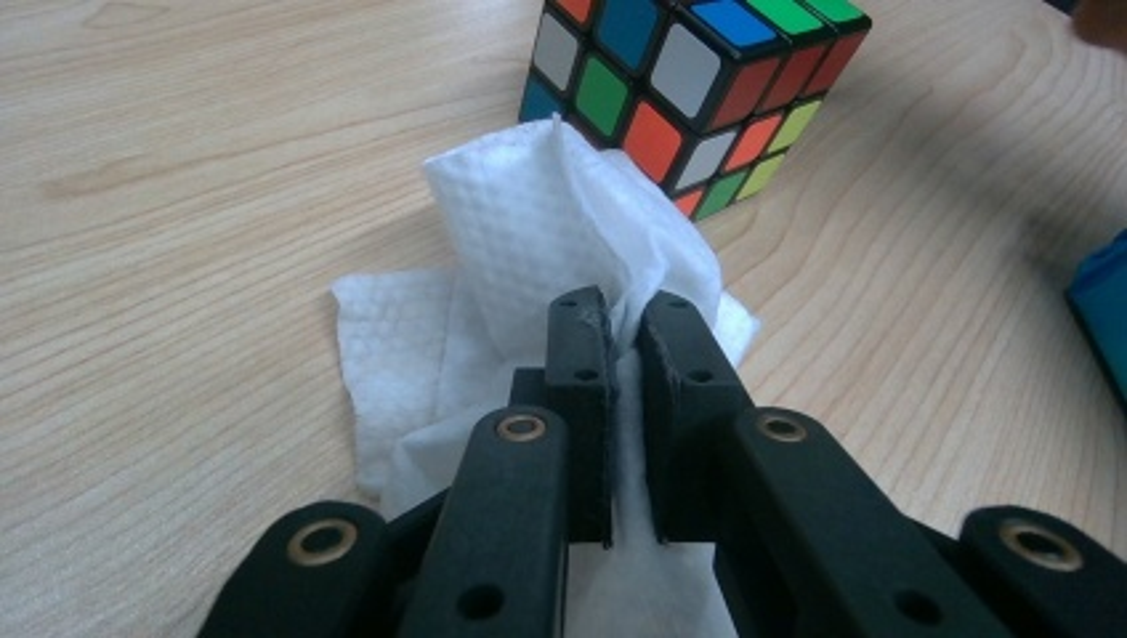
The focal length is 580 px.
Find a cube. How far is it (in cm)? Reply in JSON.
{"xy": [689, 83], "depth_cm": 11.2}
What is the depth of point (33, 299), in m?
0.108
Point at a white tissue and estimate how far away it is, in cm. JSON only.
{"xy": [415, 368], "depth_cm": 10.6}
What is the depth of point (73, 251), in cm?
11.5
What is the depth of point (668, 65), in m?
0.113
